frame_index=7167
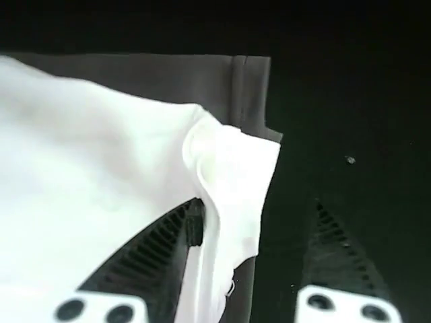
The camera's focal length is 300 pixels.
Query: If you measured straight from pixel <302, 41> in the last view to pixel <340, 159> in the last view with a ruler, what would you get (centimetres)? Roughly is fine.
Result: 11 centimeters
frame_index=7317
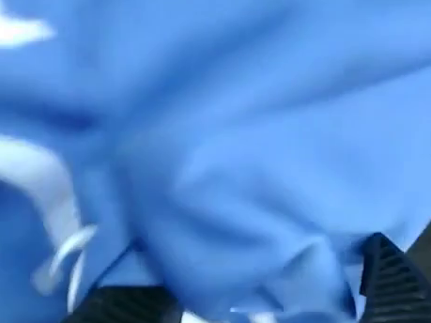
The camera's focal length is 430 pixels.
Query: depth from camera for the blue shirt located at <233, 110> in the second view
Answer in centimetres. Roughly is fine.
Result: 11 centimeters
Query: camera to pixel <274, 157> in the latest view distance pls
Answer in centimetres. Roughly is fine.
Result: 11 centimeters
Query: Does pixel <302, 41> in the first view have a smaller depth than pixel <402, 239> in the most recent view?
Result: no
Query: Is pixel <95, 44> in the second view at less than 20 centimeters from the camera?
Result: yes
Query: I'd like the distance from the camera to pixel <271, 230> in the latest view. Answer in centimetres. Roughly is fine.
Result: 11 centimeters
